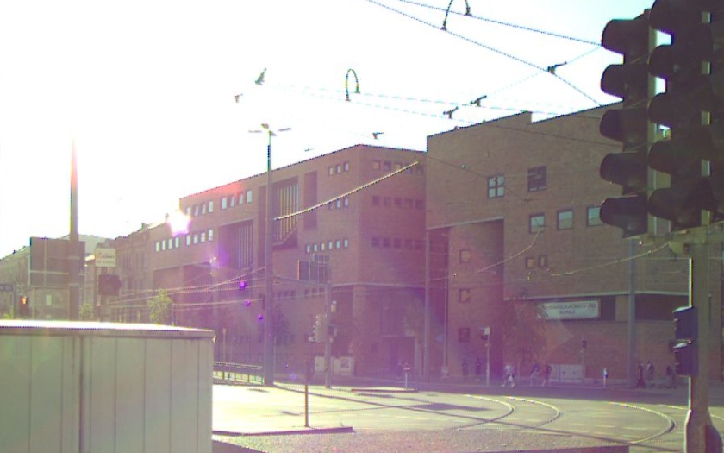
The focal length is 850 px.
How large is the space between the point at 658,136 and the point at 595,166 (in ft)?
1.41

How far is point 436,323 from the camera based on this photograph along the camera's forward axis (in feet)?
230

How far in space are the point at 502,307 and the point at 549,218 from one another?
1026 cm

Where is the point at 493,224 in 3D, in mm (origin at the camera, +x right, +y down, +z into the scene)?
(11201, 64, 75621)

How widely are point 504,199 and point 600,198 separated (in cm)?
6839

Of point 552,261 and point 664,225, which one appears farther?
point 552,261

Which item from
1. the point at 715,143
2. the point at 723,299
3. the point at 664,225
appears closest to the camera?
the point at 715,143

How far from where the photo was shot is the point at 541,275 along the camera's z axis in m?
69.8

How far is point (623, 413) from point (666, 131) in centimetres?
1849

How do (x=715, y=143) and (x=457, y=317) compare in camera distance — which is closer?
(x=715, y=143)

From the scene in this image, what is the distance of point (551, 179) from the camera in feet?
230

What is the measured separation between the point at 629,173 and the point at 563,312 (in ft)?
248

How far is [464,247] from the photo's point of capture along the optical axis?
75572mm

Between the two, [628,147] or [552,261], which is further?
[552,261]

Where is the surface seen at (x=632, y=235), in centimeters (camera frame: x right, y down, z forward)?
(165, 7, 544)

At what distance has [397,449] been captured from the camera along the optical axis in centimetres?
1349

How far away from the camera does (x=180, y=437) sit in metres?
14.3

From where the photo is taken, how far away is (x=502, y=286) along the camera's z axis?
7222 cm

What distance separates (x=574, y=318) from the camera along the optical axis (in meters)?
67.2

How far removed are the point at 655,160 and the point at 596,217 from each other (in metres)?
0.55

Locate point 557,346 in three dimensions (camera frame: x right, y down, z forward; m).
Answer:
(15.22, 9.15, 67.93)

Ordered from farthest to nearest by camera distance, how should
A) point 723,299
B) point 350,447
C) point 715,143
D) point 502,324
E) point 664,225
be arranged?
point 723,299
point 502,324
point 350,447
point 664,225
point 715,143

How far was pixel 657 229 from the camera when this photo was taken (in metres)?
5.45
